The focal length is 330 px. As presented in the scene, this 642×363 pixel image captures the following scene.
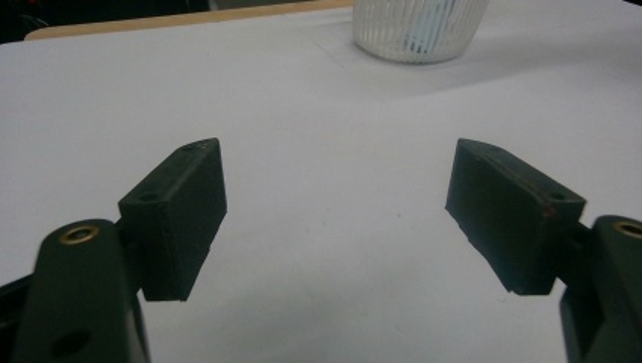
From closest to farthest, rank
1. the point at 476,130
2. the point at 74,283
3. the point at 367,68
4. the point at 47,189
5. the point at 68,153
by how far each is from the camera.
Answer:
the point at 74,283, the point at 47,189, the point at 68,153, the point at 476,130, the point at 367,68

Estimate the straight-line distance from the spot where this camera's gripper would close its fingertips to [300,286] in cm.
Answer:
6.9

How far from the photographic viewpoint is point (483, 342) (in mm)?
137

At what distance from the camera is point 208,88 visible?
0.270m

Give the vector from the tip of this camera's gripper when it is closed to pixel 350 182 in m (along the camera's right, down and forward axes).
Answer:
(0.013, 0.005, 0.093)

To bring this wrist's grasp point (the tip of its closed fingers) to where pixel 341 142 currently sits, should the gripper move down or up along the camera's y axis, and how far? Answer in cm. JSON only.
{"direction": "up", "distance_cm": 2.2}

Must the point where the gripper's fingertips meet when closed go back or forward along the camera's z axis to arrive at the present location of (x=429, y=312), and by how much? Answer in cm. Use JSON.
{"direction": "forward", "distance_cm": 3.7}

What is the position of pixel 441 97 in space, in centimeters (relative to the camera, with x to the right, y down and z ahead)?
(10.2, -7.2, 27.9)

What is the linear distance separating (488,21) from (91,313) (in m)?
0.514

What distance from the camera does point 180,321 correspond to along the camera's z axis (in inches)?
5.37

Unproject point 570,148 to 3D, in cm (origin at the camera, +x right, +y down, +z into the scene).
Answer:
(18.1, -2.4, 23.7)

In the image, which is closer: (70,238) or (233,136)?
(70,238)

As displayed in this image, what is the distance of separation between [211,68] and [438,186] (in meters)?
0.221

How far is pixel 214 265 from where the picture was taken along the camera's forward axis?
0.511 feet

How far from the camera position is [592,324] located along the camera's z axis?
6.6 centimetres

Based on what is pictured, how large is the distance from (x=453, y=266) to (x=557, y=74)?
27.9 cm

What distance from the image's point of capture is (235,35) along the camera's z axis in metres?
0.351

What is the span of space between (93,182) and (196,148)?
13.2 centimetres

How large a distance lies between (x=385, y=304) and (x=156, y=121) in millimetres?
196

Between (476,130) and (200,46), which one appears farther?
(200,46)

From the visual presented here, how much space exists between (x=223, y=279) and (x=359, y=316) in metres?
0.064

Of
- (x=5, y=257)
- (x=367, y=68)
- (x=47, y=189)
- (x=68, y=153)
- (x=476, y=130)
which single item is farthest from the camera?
(x=367, y=68)

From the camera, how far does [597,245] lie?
0.227 ft

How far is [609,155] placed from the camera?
235mm

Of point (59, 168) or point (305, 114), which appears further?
point (305, 114)

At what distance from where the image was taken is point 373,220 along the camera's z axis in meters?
0.180

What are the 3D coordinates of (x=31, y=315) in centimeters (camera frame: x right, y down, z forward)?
(-4.5, 2.1, 5.1)
